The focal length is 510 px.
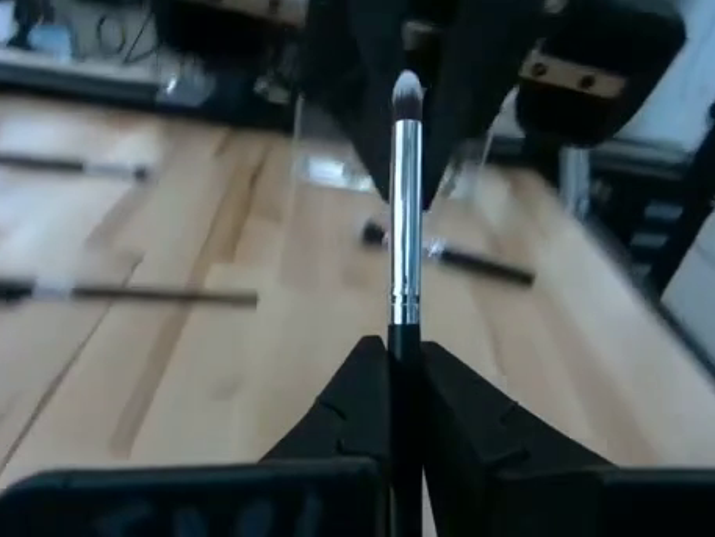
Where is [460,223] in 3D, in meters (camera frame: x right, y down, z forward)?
(0.096, -0.042, 0.470)

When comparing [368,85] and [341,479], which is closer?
[341,479]

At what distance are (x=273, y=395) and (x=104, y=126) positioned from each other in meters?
0.419

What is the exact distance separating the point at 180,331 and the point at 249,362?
45 mm

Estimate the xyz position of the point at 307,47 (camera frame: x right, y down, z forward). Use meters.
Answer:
(-0.017, -0.075, 0.173)

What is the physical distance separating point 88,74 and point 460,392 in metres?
0.706

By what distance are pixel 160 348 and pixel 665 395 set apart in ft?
0.963

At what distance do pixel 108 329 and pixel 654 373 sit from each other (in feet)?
1.075

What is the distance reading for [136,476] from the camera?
0.036 m

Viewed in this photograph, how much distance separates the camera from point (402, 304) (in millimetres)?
98

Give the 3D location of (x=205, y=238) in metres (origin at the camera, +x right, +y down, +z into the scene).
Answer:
(-0.110, -0.022, 0.369)

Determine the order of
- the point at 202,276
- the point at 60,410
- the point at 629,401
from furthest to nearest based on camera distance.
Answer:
the point at 202,276 > the point at 629,401 > the point at 60,410

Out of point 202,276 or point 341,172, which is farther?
point 341,172

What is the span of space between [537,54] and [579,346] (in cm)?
20.7

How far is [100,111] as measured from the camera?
1.869ft

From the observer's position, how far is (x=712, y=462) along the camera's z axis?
25.8 centimetres

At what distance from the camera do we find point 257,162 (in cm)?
51.7

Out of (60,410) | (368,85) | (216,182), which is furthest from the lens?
(216,182)

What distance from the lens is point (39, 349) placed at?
0.812 ft

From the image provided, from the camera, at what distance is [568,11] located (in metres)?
0.179

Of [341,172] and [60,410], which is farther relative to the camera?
[341,172]

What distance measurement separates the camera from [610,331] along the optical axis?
35.4 cm

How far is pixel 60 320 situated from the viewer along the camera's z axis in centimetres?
26.9
